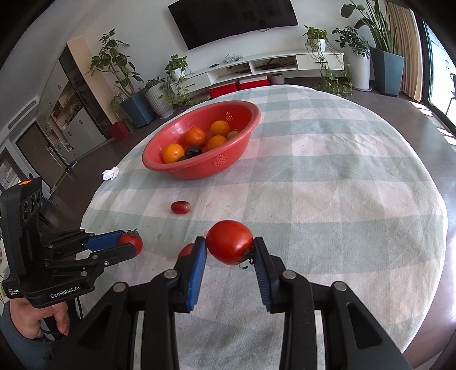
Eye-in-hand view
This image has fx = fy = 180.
Estimate the camera-relative 3D coordinates of the white tissue. Units: cm. Axes: x right, y down, z forward. -> -29.8, -6.0, 36.4
